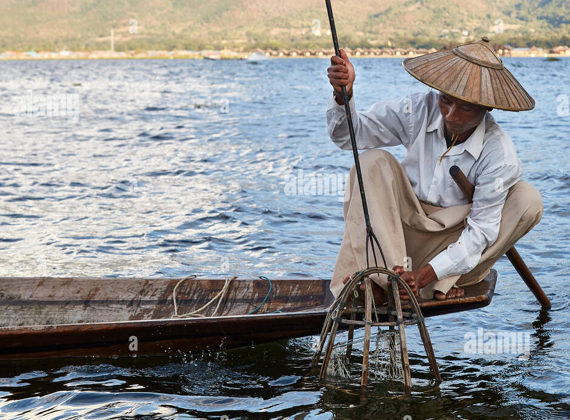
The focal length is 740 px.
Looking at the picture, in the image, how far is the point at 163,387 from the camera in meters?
5.12

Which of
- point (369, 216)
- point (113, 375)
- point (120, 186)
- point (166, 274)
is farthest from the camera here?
point (120, 186)

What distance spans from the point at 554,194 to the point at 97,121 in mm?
19127

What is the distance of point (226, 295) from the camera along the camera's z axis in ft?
19.6

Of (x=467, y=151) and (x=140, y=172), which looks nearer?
(x=467, y=151)

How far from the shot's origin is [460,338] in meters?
6.09

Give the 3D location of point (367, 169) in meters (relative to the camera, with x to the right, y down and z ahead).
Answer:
(0.51, -0.25, 4.55)

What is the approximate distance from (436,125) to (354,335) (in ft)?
6.84

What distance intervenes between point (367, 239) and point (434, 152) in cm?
81

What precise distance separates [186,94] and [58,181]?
2785cm

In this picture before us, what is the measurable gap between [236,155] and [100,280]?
1252 cm

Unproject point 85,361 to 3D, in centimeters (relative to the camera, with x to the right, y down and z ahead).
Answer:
(-146, 111, 545)

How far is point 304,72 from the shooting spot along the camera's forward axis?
74310mm

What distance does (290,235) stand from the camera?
9.93 metres

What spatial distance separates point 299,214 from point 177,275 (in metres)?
3.47

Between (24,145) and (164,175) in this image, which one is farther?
(24,145)

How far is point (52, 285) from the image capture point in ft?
19.9

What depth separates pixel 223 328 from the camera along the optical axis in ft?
16.6

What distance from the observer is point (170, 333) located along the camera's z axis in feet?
16.8

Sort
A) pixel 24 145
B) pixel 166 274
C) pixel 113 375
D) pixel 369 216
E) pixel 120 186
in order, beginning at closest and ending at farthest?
1. pixel 369 216
2. pixel 113 375
3. pixel 166 274
4. pixel 120 186
5. pixel 24 145

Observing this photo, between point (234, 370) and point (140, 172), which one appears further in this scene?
point (140, 172)

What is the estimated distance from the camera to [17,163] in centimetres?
1715

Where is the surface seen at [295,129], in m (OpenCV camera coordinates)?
(0.36, -2.64, 24.19)
